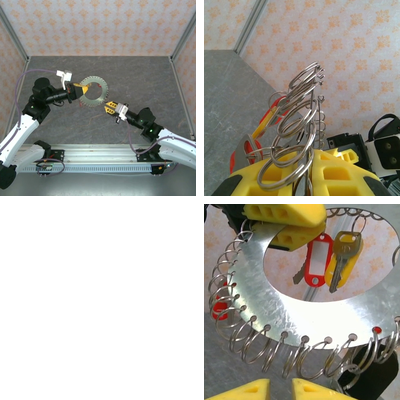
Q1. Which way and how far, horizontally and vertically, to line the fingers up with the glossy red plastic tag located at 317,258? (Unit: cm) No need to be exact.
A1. right: 3 cm / up: 3 cm

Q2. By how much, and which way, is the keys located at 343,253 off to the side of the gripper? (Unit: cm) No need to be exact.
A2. right: 5 cm

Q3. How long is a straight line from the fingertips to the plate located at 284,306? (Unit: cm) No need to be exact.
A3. ~5 cm

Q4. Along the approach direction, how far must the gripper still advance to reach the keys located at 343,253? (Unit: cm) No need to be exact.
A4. ~10 cm

